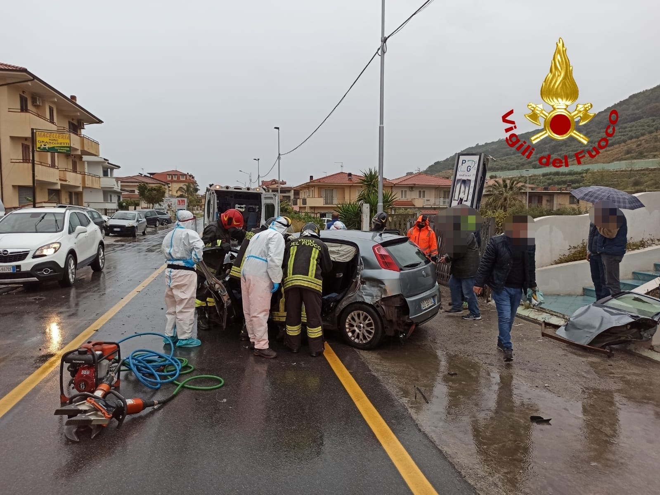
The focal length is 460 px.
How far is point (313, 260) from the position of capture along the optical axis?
18.5 ft

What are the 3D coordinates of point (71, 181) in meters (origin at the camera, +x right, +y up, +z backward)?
(-20.73, 5.29, -37.10)

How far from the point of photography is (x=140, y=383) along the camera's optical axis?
470 centimetres

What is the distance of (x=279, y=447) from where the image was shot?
3512 millimetres

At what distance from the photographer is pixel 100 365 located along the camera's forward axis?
13.3ft

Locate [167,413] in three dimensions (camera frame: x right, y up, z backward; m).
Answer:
(-1.42, -1.44, -4.04)

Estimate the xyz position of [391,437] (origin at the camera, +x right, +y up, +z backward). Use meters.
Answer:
(0.49, -1.52, -3.70)

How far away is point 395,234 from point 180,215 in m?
3.04

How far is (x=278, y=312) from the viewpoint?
6082 mm

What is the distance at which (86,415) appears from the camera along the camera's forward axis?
3.53 m

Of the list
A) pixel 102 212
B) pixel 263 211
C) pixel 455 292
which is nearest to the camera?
pixel 455 292

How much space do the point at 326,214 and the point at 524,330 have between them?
83.2ft

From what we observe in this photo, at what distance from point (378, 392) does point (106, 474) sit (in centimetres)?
249

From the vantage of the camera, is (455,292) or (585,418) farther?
(455,292)

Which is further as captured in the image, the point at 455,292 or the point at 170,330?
the point at 455,292

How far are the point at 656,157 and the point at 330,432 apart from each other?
42984mm

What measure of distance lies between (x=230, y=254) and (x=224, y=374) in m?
2.43

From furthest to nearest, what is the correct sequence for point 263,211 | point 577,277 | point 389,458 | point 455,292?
point 263,211
point 577,277
point 455,292
point 389,458

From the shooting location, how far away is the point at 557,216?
410 inches

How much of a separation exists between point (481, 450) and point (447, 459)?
1.14 ft

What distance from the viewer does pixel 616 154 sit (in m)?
43.9

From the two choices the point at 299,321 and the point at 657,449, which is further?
the point at 299,321

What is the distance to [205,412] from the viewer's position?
4.07 m
